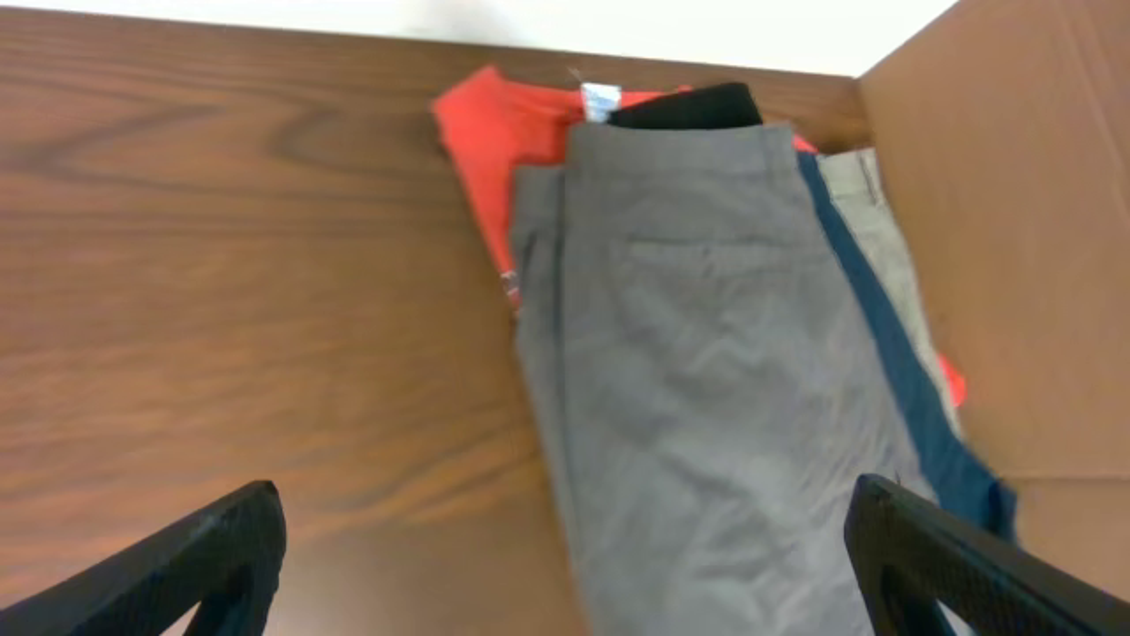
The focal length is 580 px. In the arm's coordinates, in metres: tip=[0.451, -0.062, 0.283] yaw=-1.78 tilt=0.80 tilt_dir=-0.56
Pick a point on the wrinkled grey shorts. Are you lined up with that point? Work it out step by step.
Wrinkled grey shorts: pixel (715, 408)
Where the gripper would land if lowered straight down: (408, 504)
Gap right in the image ≈ 0.196 m
Gap up in the image ≈ 0.064 m
Image right, in the arm's axes = (cos(yaw), sin(yaw)) = (cos(-1.78), sin(-1.78)) = (-0.208, -0.978)
Image up, in the arm's axes = (-sin(yaw), cos(yaw)) = (0.978, -0.208)
Move = gap right · image right + gap up · image up = 0.196 · (-0.208, -0.978) + 0.064 · (0.978, -0.208) = (0.022, -0.205) m
Goal = tip + move = (0.451, -0.062) + (0.022, -0.205) = (0.473, -0.267) m
Distance to move = √(0.022² + (-0.205)²) = 0.206 m
Lined up (within 0.02 m)? 0.206 ≥ 0.02, so no
